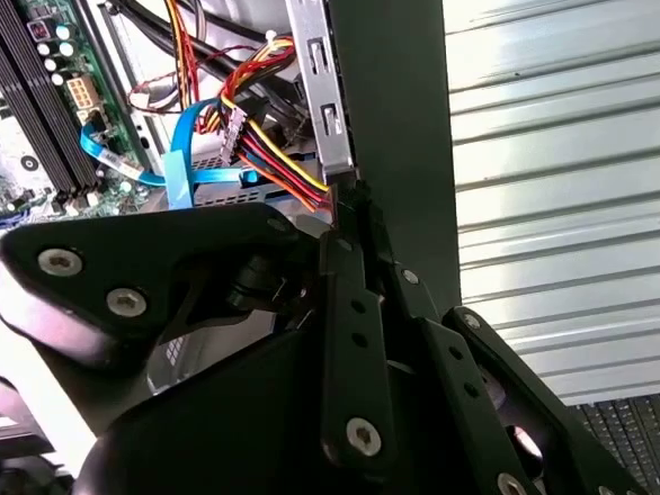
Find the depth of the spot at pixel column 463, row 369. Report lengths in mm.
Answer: 92 mm
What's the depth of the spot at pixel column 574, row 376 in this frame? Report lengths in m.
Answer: 0.484 m
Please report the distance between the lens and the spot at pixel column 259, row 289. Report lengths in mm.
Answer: 115 mm
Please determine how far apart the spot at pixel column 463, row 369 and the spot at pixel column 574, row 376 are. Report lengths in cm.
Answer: 47.3 cm
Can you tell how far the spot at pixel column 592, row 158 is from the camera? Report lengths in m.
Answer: 0.356 m
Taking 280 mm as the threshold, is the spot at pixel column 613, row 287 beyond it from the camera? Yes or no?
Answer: yes
